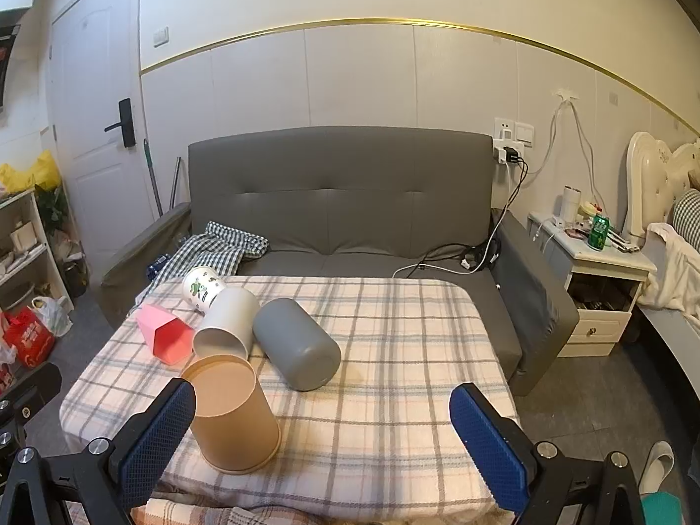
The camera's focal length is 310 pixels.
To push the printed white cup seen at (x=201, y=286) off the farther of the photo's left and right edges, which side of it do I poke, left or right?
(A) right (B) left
B
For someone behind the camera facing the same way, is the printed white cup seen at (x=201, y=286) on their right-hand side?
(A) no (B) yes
A
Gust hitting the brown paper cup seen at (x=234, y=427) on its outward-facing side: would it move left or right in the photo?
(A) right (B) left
A
